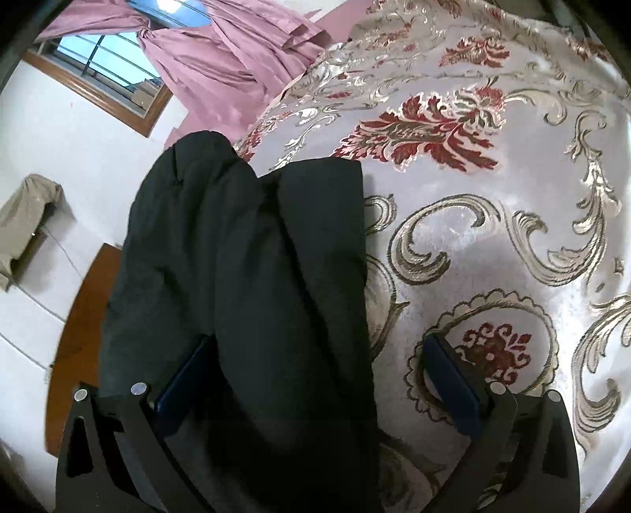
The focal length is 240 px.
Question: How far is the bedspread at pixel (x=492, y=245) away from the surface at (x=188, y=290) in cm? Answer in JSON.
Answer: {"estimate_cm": 16.0}

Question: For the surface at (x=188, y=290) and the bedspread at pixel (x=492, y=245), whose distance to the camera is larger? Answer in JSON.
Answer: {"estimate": "surface at (x=188, y=290)"}

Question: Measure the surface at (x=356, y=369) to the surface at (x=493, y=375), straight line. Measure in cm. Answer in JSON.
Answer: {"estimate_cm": 5.7}

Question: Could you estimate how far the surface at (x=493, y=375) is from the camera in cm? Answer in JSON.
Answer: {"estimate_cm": 6.8}

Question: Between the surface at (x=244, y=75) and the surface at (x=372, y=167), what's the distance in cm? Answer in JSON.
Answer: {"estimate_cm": 99.5}

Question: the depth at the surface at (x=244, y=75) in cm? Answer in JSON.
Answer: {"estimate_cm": 74.4}

